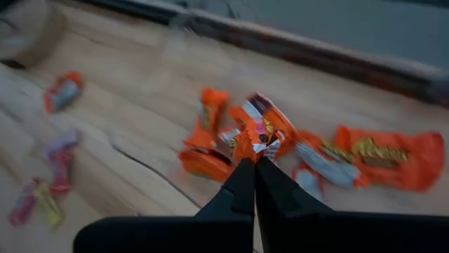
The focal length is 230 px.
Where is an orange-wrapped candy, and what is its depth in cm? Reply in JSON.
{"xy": [398, 158], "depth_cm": 19.5}
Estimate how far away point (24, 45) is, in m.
0.394
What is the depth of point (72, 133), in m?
0.334
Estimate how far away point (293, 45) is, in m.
0.272
